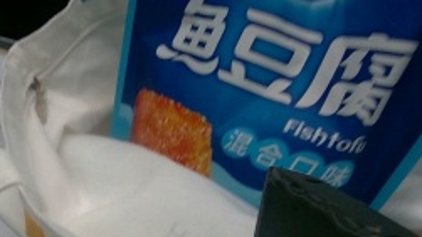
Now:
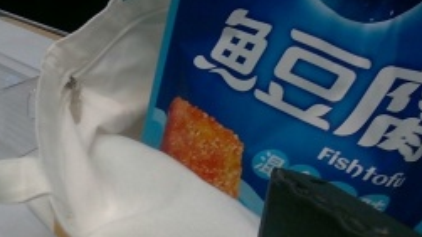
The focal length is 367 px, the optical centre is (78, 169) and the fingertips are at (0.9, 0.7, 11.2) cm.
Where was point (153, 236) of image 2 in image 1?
[131, 221]
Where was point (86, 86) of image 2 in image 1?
[51, 88]
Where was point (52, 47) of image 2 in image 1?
[14, 48]
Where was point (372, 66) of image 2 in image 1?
[324, 38]
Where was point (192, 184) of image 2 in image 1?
[165, 169]
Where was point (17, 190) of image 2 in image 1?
out of view
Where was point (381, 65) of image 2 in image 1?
[332, 37]
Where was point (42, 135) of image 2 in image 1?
[9, 131]
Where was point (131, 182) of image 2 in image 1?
[103, 174]
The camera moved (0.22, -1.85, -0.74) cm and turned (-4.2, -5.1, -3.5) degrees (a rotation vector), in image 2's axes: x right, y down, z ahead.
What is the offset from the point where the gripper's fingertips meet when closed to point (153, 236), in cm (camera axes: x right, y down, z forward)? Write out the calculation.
In image 1: (131, 221)
Lens distortion: small
Corrected for the turn = (131, 221) rotated by (4.2, 5.1, 3.5) degrees = (162, 199)
Disparity in y = 199 - 236 = -37 px
Pixels from centre = 199 - 169 = 30 px
Depth = (focal length · move down - pixels from centre · move ahead) / disparity = (367 · (-1.85) - 30 · (-0.74)) / (-37) = (-678.95 - (-22.2)) / (-37) = -656.75 / (-37) = 17.8 cm
Right of the camera = (x - centre x) · depth / focal length = (153 - 78) · 17.8 / 367 = 3.6 cm
Down from the camera = (y - centre y) · depth / focal length = (236 - 169) · 17.8 / 367 = 3.2 cm
From the fingertips = (right, down, depth) - fingertips = (3.6, 3.2, 17.8) - (0.9, 0.7, 11.2) = (2.7, 2.5, 6.6) cm
Between the fingers? no
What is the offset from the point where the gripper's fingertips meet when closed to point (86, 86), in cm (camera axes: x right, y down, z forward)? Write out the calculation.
In image 1: (51, 88)
Lens distortion: small
Corrected for the turn = (51, 88) rotated by (4.2, 5.1, 3.5) degrees = (89, 59)
Disparity in y = 59 - 86 = -27 px
Pixels from centre = 59 - 169 = -110 px
Depth = (focal length · move down - pixels from centre · move ahead) / disparity = (367 · (-1.85) - (-110) · (-0.74)) / (-27) = (-678.95 - 81.4) / (-27) = -760.35 / (-27) = 28.2 cm
Right of the camera = (x - centre x) · depth / focal length = (86 - 78) · 28.2 / 367 = 0.6 cm
Down from the camera = (y - centre y) · depth / focal length = (86 - 169) · 28.2 / 367 = -6.4 cm
From the fingertips = (right, down, depth) - fingertips = (0.6, -6.4, 28.2) - (0.9, 0.7, 11.2) = (-0.3, -7.1, 17.0) cm
Between the fingers? no
